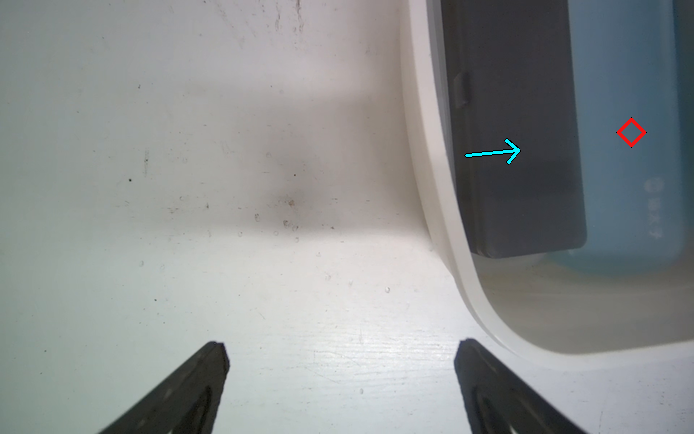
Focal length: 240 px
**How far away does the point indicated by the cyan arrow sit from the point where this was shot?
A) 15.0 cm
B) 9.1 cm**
A

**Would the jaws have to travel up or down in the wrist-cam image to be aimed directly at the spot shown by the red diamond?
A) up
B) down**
A

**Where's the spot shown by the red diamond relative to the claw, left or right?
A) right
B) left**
A

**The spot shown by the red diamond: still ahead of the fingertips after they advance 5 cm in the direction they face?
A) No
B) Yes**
B

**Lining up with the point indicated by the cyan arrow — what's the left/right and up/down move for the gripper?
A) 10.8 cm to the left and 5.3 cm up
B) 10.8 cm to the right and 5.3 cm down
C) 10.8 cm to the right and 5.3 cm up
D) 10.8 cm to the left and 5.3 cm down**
C

